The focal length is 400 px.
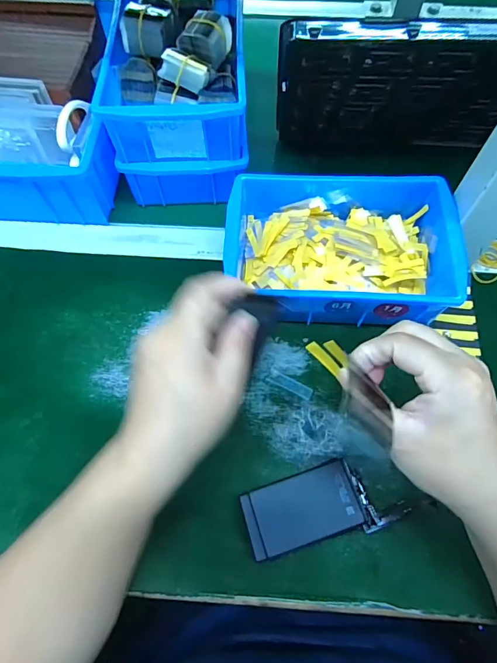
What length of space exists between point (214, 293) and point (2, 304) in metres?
0.27

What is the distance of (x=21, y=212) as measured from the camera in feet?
1.44

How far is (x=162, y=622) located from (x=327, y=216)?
387mm

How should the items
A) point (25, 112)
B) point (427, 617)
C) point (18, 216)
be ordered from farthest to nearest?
point (18, 216)
point (25, 112)
point (427, 617)

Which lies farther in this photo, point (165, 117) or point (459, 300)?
point (165, 117)

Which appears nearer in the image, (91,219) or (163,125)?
(163,125)

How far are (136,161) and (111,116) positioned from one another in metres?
0.05

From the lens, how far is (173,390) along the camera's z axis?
0.22 m

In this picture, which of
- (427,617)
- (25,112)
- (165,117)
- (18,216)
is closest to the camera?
(427,617)

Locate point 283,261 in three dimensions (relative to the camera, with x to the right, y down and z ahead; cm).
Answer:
(3.4, -6.7, 38.4)

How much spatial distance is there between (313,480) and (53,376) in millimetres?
246

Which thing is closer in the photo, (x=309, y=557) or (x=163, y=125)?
(x=309, y=557)

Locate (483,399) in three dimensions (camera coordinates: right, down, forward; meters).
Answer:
(0.121, 0.035, 0.207)

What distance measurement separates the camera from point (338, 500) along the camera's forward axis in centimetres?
30.1

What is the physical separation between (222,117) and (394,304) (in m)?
0.22

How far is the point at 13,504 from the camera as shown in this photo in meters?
0.32

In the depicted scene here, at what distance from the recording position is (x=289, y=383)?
1.188ft

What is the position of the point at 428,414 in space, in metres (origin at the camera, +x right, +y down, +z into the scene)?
(0.095, 0.044, 0.213)

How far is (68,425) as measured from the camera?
0.35 meters

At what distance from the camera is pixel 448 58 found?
295 mm

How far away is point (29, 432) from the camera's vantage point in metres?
0.34

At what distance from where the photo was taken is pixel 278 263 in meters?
0.38

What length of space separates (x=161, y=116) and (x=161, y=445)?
0.29 m
